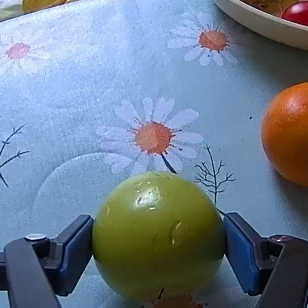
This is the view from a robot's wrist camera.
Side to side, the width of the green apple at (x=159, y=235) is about 2 inches.
